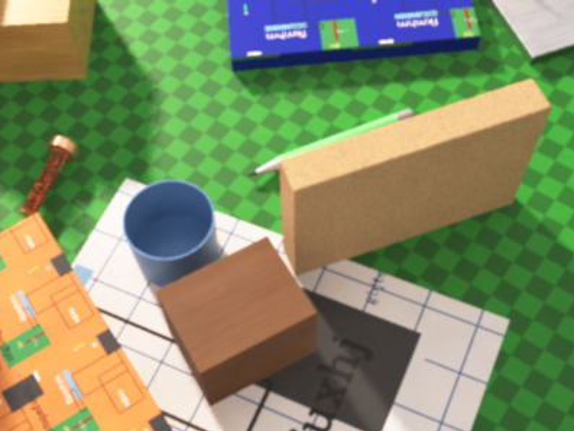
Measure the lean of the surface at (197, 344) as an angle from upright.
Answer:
89°.
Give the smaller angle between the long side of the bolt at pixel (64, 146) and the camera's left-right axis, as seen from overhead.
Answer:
72°.
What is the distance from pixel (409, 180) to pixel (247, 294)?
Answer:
125 mm.
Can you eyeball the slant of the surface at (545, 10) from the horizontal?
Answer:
0°.
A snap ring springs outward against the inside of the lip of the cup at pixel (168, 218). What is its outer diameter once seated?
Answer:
61 mm.
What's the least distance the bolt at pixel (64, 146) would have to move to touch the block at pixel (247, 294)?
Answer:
138 mm.
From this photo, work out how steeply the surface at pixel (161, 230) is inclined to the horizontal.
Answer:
0°.
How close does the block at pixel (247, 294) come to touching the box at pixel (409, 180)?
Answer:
16 mm.
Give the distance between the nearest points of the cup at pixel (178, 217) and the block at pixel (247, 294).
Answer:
21 mm.
